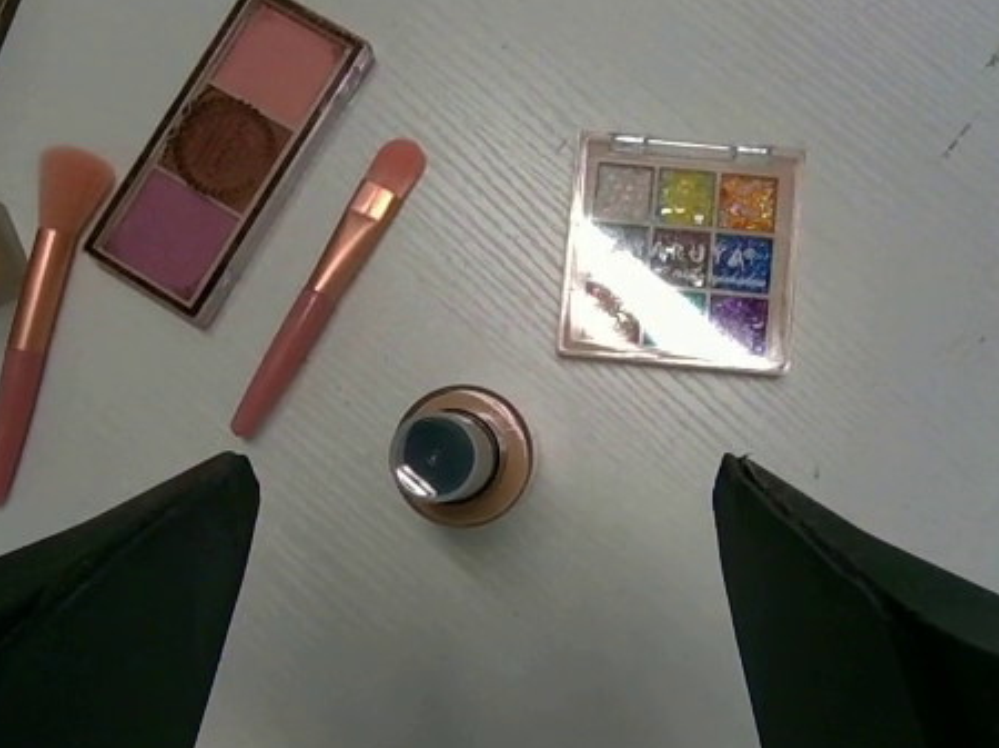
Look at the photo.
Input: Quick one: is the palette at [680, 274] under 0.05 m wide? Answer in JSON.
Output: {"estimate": false}
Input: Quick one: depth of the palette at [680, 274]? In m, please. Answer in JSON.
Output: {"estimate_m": 0.273}
